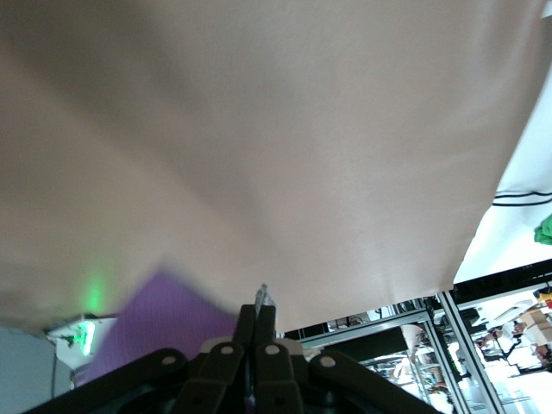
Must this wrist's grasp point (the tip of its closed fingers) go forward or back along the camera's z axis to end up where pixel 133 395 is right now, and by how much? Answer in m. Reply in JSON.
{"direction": "back", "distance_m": 0.069}

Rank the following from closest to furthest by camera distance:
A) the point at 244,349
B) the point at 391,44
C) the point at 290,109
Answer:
the point at 244,349, the point at 391,44, the point at 290,109

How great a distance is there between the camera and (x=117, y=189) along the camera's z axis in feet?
1.47

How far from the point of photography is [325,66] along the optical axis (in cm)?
34.9

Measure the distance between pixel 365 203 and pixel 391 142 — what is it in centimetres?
15.6

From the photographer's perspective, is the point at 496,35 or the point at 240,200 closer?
the point at 496,35

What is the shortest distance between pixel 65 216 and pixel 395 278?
0.89 metres

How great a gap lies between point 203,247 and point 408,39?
18.59 inches

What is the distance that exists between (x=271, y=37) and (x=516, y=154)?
0.49m

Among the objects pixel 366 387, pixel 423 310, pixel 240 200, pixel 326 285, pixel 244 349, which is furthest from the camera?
pixel 423 310

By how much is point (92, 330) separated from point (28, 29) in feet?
2.39

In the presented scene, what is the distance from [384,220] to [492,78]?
332 mm

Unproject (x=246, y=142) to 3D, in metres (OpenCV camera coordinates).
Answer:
(-0.041, -0.086, 0.422)

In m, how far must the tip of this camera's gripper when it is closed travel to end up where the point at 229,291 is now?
0.72

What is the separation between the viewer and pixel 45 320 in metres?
0.78

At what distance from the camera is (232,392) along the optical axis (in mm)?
98

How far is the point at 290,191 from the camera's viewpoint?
1.736 ft

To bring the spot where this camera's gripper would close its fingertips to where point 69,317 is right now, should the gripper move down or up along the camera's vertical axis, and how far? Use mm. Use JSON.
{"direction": "down", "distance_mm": 195}

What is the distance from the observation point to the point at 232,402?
9.9 centimetres

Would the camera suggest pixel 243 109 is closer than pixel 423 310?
Yes

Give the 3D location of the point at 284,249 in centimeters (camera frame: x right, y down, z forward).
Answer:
(1.1, 8.2, 70.5)

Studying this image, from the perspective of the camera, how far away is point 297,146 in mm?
444

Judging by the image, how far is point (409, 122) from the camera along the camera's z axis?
1.463 ft

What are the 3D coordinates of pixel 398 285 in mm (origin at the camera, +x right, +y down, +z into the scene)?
(393, 245, 1099)

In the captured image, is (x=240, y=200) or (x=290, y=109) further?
(x=240, y=200)

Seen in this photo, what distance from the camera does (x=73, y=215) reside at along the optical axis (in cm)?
47.5

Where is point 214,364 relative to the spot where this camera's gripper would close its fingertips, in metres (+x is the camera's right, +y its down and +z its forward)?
(-0.011, -0.012, -0.056)
